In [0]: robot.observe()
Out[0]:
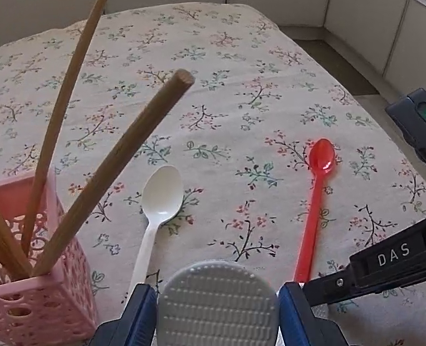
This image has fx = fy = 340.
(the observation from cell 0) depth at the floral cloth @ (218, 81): 17.5 in.
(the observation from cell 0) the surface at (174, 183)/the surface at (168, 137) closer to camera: The surface at (174, 183).
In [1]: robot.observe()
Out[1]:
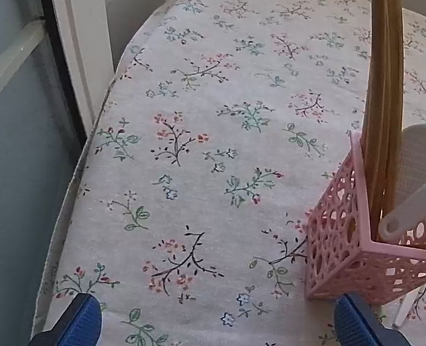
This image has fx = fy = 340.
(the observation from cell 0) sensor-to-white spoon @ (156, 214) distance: 11.2 in.
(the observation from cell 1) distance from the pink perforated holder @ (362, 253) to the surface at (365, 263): 0.7 in.
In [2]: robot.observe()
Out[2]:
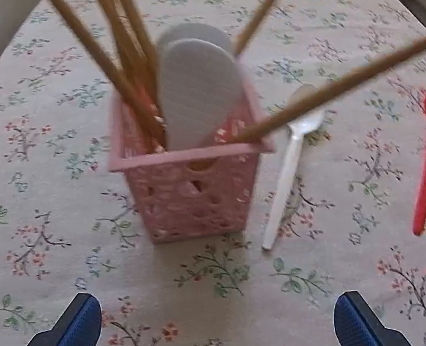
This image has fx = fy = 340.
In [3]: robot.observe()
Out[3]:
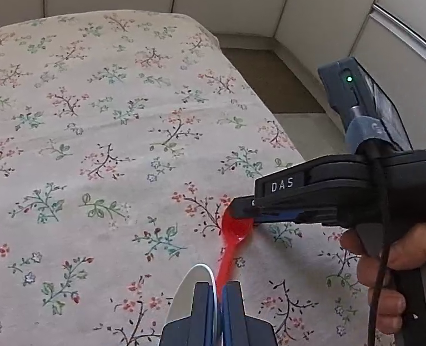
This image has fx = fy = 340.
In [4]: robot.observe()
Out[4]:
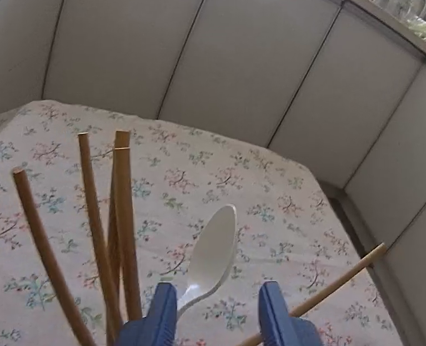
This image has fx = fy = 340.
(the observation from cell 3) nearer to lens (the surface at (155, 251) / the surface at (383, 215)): The surface at (383, 215).
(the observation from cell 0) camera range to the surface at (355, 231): 11.3 in.
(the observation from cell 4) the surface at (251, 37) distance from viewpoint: 39.5 in.
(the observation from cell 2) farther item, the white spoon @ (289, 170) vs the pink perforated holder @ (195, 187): The white spoon.
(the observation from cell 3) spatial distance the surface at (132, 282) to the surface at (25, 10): 37.8 in.
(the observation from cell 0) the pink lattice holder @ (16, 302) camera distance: 5.8 in.
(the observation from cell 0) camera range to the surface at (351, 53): 45.5 in.
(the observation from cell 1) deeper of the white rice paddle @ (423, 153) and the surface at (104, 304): The surface at (104, 304).
